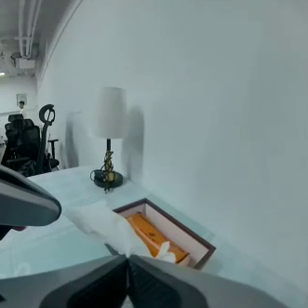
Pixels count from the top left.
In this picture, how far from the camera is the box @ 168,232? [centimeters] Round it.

29

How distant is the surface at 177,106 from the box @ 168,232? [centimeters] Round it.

36

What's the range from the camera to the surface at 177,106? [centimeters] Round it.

45

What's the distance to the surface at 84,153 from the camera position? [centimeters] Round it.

104

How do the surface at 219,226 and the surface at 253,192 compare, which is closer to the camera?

surface at 253,192

